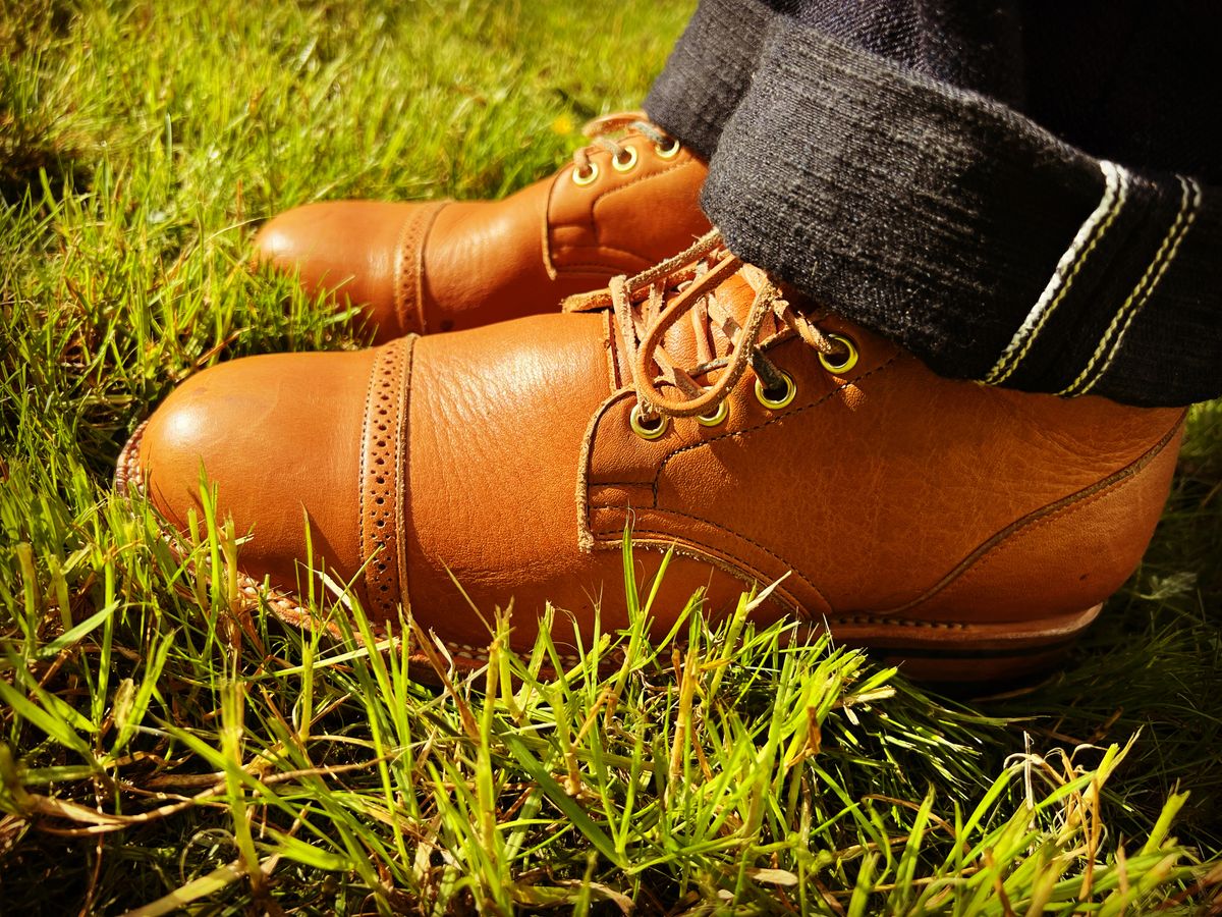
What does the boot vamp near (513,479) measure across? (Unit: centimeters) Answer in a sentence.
The real-world width of the boot vamp near (513,479) is close to 9 centimeters.
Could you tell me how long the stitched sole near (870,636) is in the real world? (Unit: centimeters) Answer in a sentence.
From one end to the other, the stitched sole near (870,636) is roughly 27 centimeters.
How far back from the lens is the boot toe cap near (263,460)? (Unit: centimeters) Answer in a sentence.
The boot toe cap near (263,460) is at a depth of 33 centimeters.
